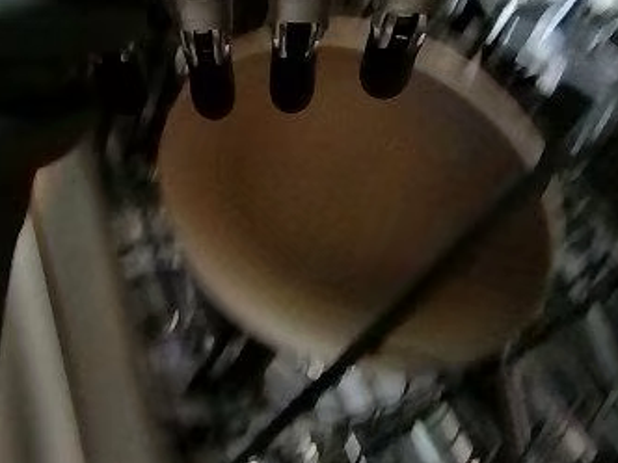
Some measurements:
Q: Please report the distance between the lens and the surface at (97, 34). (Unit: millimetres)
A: About 67 mm.
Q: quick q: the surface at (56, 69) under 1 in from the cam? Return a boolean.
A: False
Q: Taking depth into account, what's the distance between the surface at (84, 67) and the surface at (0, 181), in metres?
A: About 0.02 m.
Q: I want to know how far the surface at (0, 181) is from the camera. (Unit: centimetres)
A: About 7 cm.
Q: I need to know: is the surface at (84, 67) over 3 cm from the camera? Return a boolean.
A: True
